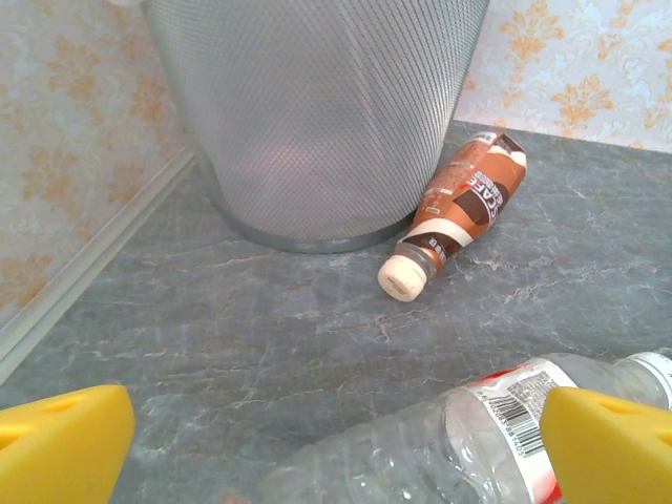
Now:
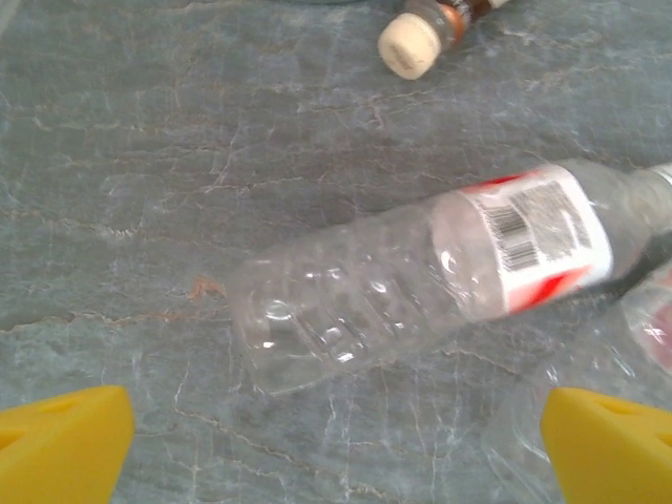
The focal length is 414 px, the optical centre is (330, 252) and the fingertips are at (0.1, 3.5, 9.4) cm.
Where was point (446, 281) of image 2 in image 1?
[467, 473]
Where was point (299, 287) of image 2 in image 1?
[328, 497]
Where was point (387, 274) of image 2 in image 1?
[411, 469]
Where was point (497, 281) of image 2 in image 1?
[514, 468]
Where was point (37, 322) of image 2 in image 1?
out of view
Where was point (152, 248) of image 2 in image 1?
[182, 465]
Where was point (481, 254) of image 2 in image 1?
[493, 441]
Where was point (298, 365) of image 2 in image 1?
out of view
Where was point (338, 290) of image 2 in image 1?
[366, 496]
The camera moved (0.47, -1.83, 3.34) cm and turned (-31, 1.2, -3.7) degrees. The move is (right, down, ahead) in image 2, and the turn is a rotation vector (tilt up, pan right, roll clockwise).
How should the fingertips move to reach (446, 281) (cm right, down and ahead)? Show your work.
Same point in image 1: (467, 473)
Lens distortion: small
Corrected for the turn = (467, 473) rotated by (31, -1.2, 3.7) degrees = (436, 237)
Parallax in y = 237 - 281 = -44 px
Pixels from centre = 237 - 252 = -15 px
Depth = (focal length · move down - pixels from centre · move ahead) / parallax = (414 · (-1.83) - (-15) · 3.34) / (-44) = (-757.62 - (-50.1)) / (-44) = -707.52 / (-44) = 16.1 cm
Right of the camera = (x - centre x) · depth / focal length = (446 - 330) · 16.1 / 414 = 4.5 cm
Down from the camera = (y - centre y) · depth / focal length = (281 - 252) · 16.1 / 414 = 1.1 cm
From the fingertips = (right, down, depth) - fingertips = (4.5, 1.1, 16.1) - (0.1, 3.5, 9.4) = (4.4, -2.4, 6.7) cm
Is that point where the fingertips would close? no
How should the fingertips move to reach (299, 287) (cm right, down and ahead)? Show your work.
Same point in image 1: (328, 497)
Lens distortion: small
Corrected for the turn = (328, 497) rotated by (31, -1.2, 3.7) degrees = (313, 249)
Parallax in y = 249 - 287 = -38 px
Pixels from centre = 249 - 252 = -3 px
Depth = (focal length · move down - pixels from centre · move ahead) / parallax = (414 · (-1.83) - (-3) · 3.34) / (-38) = (-757.62 - (-10.02)) / (-38) = -747.6 / (-38) = 19.7 cm
Right of the camera = (x - centre x) · depth / focal length = (299 - 330) · 19.7 / 414 = -1.5 cm
Down from the camera = (y - centre y) · depth / focal length = (287 - 252) · 19.7 / 414 = 1.7 cm
From the fingertips = (right, down, depth) - fingertips = (-1.5, 1.7, 19.7) - (0.1, 3.5, 9.4) = (-1.6, -1.8, 10.3) cm
Is that point where the fingertips would close? no
